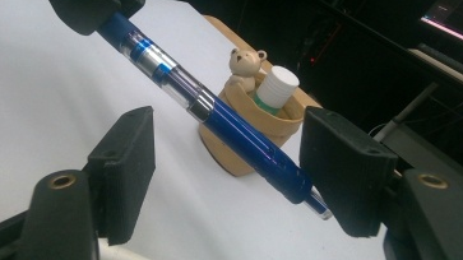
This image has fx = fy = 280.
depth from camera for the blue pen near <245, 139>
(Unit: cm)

8.8 centimetres

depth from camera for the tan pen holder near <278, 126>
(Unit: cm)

22.7 centimetres

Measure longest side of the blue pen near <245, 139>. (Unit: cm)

10.7 centimetres

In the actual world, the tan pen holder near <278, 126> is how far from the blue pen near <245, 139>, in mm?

148 millimetres

